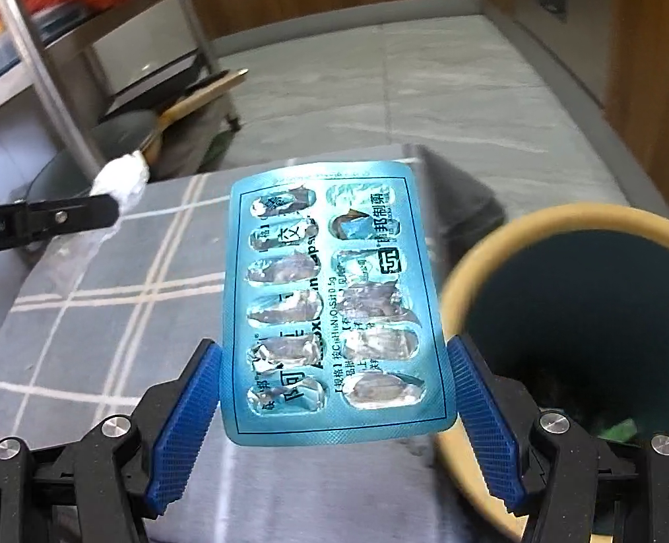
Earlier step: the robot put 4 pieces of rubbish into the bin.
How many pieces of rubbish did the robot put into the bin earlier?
The robot put 4 pieces of rubbish into the bin.

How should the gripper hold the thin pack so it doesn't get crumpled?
Gently, by its side edges

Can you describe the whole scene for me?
A gripper with blue pads is holding up a used blister pack of capsules or pills in front of a grey plaid cloth. To the right is a round, dark-lined bin with a tan rim. Pale floor tiles and wooden panels can be seen in the background.

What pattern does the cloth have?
It has pale stripes that cross to form a plaid pattern.

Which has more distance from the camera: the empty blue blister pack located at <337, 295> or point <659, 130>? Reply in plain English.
It's point <659, 130>.

